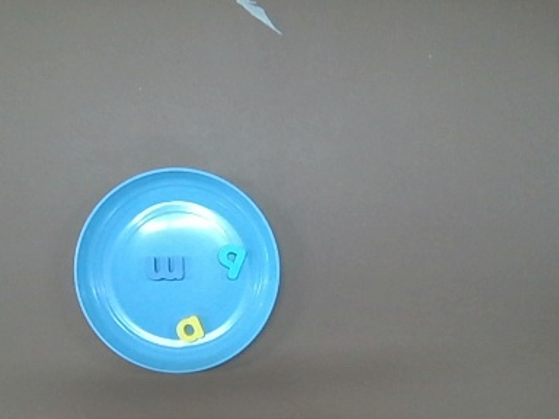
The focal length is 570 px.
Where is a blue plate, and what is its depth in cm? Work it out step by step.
Position in the image: (178, 256)
Edges: (74, 270), (278, 270)
Span in pixels = 278 - 74 = 204 px
Physical span ≈ 19.6 cm
Distance from the camera = focal length · physical span / span in pixels = 570 · 19.6 / 204 = 54.8 cm
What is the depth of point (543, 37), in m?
0.547
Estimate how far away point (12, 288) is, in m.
0.569
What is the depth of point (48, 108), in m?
0.556
